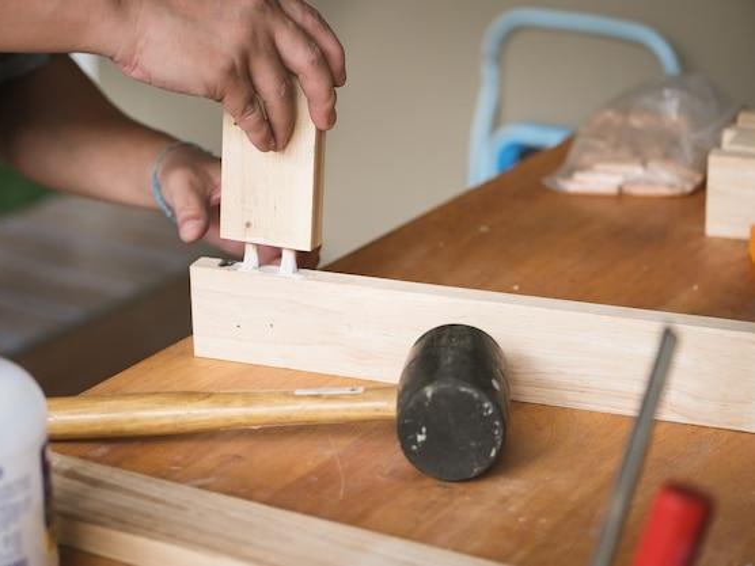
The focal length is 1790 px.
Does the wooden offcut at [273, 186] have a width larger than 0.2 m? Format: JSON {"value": false}
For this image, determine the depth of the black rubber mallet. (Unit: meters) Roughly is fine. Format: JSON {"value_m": 1.1}
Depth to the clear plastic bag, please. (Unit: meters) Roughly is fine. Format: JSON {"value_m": 1.6}
